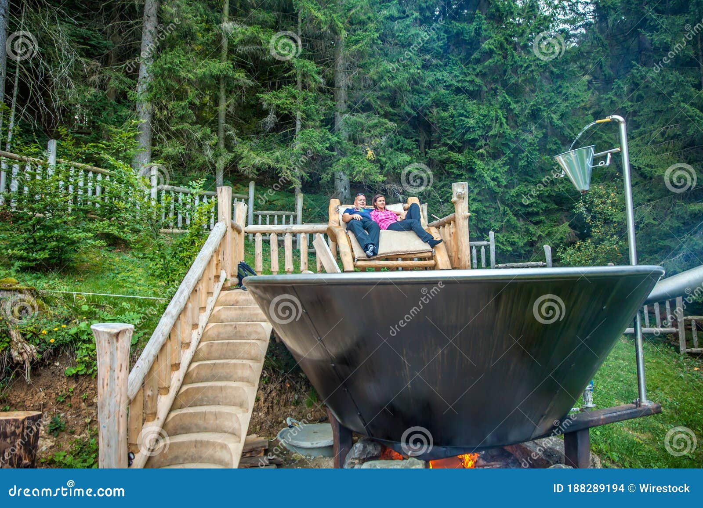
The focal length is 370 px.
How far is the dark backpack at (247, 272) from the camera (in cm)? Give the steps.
Edges: (243, 260), (243, 289)
Real span ≈ 27.4 cm
Apparent span = 289 − 260 = 29 px
Distance = focal length × real span ÷ apparent span = 370 × 27.4 ÷ 29 = 349.6 cm
